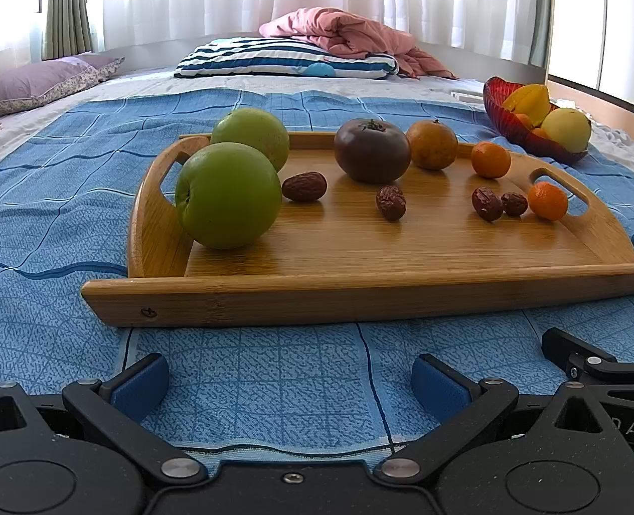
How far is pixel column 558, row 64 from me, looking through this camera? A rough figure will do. From the viewpoint of this photo, pixel column 558, row 64 is 132 centimetres away.
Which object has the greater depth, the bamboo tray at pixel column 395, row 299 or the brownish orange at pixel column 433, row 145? When the bamboo tray at pixel column 395, row 299 and the brownish orange at pixel column 433, row 145 are compared by camera distance, the farther is the brownish orange.
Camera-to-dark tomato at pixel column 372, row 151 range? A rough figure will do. The distance between the camera and the dark tomato at pixel column 372, row 151 comes out to 28 centimetres.
